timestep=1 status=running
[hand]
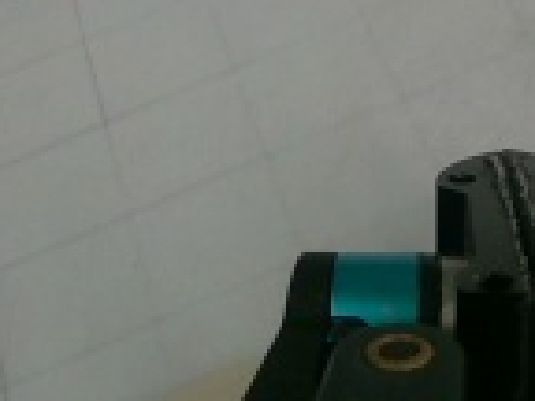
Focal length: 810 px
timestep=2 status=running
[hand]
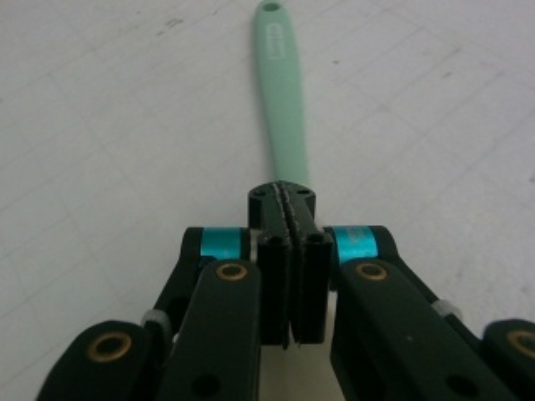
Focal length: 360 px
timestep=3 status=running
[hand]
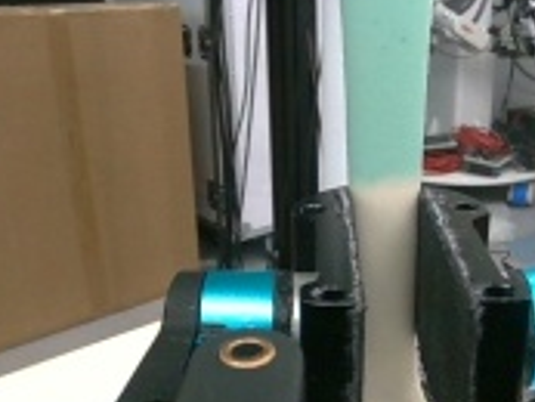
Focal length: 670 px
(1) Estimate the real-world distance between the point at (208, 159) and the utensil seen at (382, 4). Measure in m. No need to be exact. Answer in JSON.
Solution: {"estimate_m": 2.28}
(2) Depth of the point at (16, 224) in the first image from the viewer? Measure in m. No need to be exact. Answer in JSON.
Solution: {"estimate_m": 0.14}
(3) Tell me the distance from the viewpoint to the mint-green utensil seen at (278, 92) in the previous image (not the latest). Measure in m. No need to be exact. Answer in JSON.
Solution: {"estimate_m": 0.15}
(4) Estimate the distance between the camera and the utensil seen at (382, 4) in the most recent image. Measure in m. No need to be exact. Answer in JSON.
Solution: {"estimate_m": 0.09}
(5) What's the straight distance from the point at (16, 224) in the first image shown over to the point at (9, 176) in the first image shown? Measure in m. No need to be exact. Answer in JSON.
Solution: {"estimate_m": 0.01}
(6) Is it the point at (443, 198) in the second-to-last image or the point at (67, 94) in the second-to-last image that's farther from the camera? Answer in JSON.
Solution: {"estimate": "point at (67, 94) in the second-to-last image"}
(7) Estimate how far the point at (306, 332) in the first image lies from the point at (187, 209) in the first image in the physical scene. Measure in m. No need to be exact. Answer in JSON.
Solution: {"estimate_m": 0.05}
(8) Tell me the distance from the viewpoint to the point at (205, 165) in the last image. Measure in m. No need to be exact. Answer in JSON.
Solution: {"estimate_m": 2.38}
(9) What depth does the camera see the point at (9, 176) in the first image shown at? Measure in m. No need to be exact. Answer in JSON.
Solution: {"estimate_m": 0.15}
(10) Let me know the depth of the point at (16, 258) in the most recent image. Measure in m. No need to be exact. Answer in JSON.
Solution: {"estimate_m": 1.93}
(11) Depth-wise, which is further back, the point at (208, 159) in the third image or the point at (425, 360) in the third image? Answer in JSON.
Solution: {"estimate": "point at (208, 159) in the third image"}
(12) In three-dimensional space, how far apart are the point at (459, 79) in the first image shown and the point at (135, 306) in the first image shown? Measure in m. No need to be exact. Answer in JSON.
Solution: {"estimate_m": 0.06}
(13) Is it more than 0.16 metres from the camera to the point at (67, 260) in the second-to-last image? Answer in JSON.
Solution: {"estimate": false}
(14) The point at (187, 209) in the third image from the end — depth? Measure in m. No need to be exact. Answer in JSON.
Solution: {"estimate_m": 0.13}
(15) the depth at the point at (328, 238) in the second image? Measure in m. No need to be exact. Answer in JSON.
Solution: {"estimate_m": 0.08}
